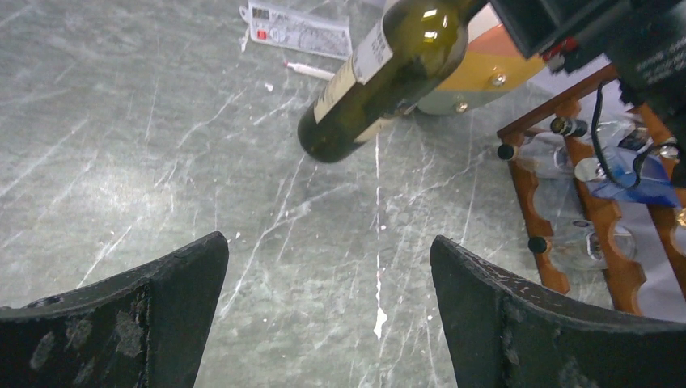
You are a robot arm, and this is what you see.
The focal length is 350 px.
<question>Please estimate how far the spot at (191, 163) lies from the small white stick near (311, 72).</question>
<answer>Around 23.9 cm</answer>
<question>hey which is further back, the spot at (168, 371) or the small white stick near (311, 72)</question>
<answer>The small white stick near (311, 72)</answer>
<question>Please estimate how far the spot at (580, 213) lies from the spot at (168, 371).</question>
<answer>Around 86.4 cm</answer>
<question>What distance is the spot at (269, 277) from the camera at?</question>
<answer>Around 41.0 cm</answer>
